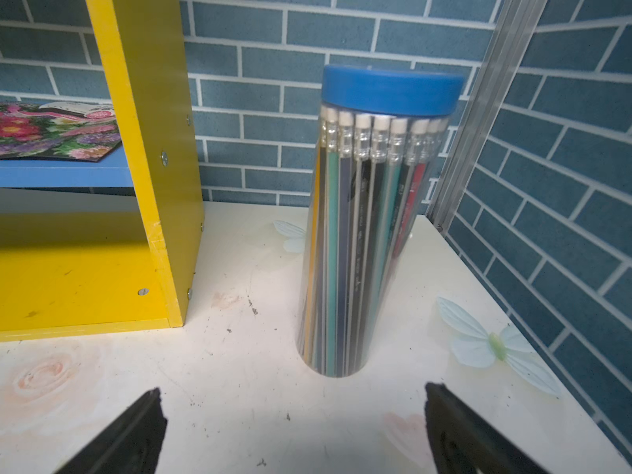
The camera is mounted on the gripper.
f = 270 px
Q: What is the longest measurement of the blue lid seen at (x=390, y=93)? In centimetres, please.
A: 6.1 centimetres
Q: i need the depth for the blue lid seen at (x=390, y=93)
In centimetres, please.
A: 11.2 centimetres
